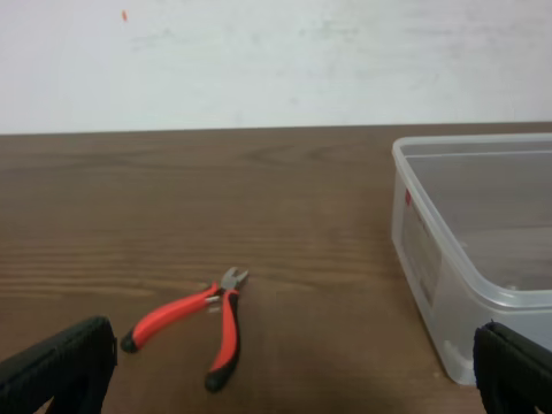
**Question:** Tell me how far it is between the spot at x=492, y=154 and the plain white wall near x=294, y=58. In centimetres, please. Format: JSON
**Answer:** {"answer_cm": 31.8}

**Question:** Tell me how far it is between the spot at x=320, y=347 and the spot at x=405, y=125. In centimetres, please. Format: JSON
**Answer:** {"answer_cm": 43.4}

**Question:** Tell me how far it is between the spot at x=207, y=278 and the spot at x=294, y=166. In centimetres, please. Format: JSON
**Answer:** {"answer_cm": 21.8}

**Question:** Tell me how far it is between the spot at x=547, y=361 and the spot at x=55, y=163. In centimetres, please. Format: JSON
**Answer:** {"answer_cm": 57.8}

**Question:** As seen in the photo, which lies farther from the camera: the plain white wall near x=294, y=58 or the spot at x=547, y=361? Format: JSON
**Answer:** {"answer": "plain white wall near x=294, y=58"}

